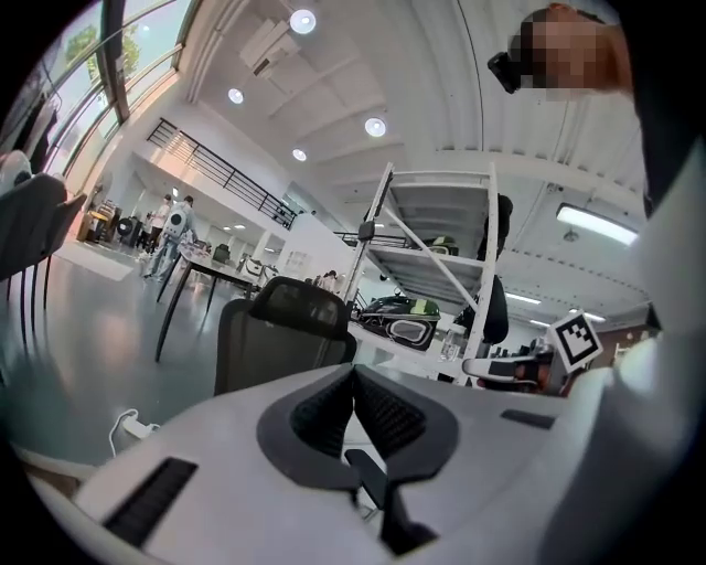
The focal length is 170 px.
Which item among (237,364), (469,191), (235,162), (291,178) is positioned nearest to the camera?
(237,364)

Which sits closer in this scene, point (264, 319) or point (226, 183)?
point (264, 319)

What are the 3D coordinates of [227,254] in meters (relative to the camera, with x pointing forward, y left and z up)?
(4.502, 3.907, 0.856)

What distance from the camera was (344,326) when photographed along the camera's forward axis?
62.6 cm

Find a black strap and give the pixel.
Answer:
(370,475)

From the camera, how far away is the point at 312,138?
4006 mm

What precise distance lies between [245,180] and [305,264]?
3.60 meters

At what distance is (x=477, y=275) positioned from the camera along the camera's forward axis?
0.68 metres

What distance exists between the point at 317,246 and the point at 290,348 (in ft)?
16.78

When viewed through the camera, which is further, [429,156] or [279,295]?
[429,156]

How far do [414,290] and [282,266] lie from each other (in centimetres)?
503.8

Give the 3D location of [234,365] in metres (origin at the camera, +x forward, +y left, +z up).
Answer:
(0.465, 0.402, -0.288)

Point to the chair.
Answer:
[281, 331]

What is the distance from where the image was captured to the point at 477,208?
0.78 metres

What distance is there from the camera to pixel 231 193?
4.32 m

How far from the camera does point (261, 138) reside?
407.8 centimetres

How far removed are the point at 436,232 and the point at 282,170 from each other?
6645 millimetres

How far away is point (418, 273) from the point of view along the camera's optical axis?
103.7 cm

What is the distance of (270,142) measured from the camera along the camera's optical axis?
4270mm
